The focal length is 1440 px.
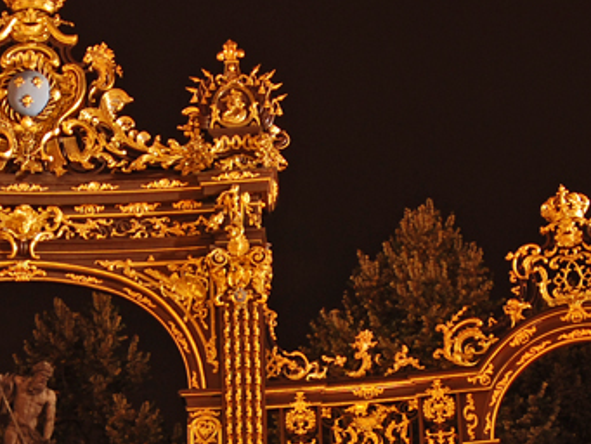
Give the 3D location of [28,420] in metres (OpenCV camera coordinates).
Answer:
(-2.36, 1.76, 12.62)

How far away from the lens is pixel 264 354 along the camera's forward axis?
1318 centimetres

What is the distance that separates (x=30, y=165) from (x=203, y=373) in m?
2.58

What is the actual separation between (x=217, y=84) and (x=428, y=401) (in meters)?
3.60

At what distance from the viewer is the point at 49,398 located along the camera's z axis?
12.7 meters

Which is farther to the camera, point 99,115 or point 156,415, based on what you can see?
point 156,415

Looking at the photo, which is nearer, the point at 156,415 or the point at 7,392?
the point at 7,392

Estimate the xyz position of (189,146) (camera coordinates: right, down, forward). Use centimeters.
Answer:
(-99, -71, 1366)

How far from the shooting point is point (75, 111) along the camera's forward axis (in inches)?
541

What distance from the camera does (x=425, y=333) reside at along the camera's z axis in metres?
21.7

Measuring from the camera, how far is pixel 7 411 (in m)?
12.6

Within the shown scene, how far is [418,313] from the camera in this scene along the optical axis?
73.4ft

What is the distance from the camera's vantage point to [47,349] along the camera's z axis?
22492 millimetres

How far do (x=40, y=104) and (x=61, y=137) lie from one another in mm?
369

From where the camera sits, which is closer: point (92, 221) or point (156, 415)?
point (92, 221)

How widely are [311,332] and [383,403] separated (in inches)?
400

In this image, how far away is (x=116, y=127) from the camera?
13711 millimetres

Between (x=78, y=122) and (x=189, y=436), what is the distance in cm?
318

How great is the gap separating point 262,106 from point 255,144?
0.49 m

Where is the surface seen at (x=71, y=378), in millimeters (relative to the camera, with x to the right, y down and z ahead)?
(-3454, 2424, 22142)

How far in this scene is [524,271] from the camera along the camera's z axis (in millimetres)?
12930
